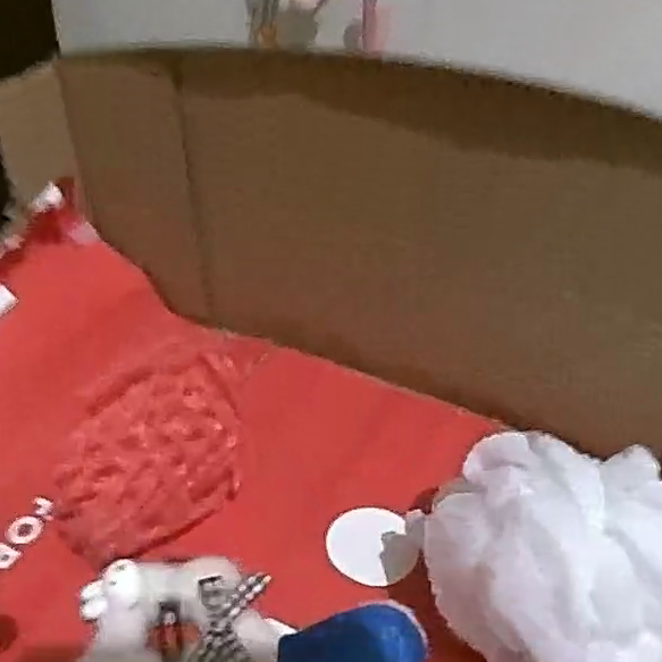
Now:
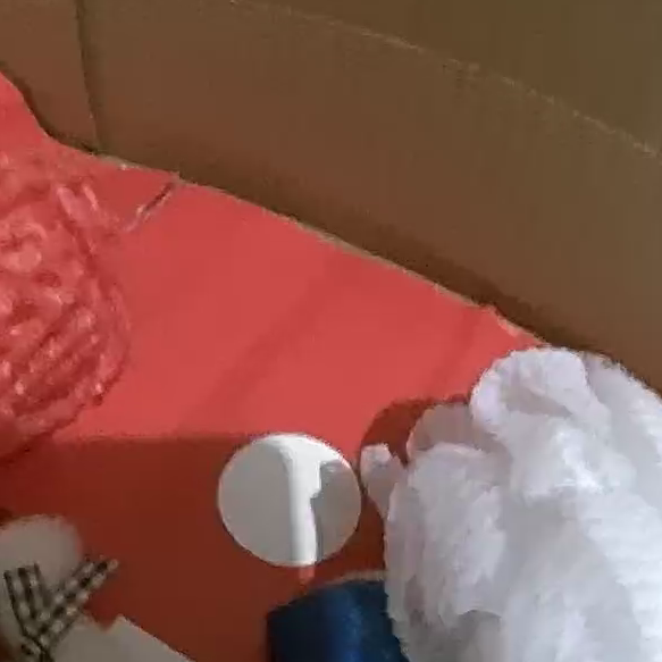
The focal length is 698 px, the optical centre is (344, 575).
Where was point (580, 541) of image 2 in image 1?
[525, 519]
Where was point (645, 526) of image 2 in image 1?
[560, 506]
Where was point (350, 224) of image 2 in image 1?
[395, 369]
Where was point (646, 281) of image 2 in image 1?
[590, 381]
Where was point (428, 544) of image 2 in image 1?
[451, 535]
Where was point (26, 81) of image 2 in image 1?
[152, 269]
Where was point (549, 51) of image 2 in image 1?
[503, 242]
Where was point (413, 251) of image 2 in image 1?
[440, 384]
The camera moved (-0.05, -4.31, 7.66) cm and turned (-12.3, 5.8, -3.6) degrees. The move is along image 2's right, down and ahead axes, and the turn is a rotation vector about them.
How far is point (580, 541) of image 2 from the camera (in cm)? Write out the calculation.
Match in image 1: (525, 519)
Lens distortion: too large to triangulate
Estimated depth ≈ 8.3 cm
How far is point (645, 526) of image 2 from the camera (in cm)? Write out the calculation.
Match in image 1: (560, 506)
Lens distortion: too large to triangulate
Estimated depth ≈ 8.1 cm
